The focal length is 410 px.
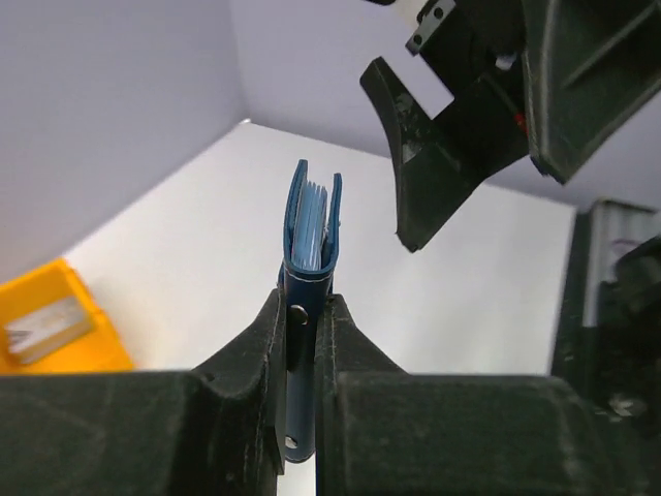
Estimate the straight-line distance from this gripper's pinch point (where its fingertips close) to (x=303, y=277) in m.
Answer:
0.04

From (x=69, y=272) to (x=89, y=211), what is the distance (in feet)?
0.63

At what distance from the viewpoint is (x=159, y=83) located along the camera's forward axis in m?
0.70

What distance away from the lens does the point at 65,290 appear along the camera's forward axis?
53.1 cm

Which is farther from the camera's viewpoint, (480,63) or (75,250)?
(75,250)

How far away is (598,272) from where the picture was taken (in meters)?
0.60

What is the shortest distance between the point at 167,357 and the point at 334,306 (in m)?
0.45

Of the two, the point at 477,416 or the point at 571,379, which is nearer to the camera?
the point at 477,416

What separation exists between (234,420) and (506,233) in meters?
0.68

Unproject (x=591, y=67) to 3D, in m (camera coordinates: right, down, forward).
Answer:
(0.096, -0.069, 0.148)

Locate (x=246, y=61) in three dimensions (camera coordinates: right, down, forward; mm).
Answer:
(-185, -407, 855)

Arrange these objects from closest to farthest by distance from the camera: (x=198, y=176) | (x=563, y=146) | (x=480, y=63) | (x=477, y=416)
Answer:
1. (x=477, y=416)
2. (x=563, y=146)
3. (x=480, y=63)
4. (x=198, y=176)

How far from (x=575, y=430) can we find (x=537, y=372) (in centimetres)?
52.1

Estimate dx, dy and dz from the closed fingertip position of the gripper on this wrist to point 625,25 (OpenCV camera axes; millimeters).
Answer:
(118, -106, 4)

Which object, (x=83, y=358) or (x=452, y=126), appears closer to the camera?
(x=452, y=126)

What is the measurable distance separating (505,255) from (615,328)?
173mm

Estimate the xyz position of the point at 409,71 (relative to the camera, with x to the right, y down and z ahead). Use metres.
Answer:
(0.135, -0.320, 0.712)

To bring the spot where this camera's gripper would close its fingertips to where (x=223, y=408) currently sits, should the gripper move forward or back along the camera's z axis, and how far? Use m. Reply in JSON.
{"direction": "back", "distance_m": 0.107}

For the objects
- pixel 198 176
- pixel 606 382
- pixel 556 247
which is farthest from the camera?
pixel 198 176

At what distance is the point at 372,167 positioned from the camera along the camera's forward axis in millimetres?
796

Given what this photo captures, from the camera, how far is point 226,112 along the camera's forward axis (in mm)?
876

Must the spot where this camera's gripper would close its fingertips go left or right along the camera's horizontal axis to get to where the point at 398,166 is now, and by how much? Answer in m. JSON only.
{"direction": "right", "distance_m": 0.043}

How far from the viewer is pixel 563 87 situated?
0.14m

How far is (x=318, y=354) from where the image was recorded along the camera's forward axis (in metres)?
0.09

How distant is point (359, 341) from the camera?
0.317 feet

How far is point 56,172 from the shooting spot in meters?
0.59

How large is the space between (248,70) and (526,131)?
0.78m
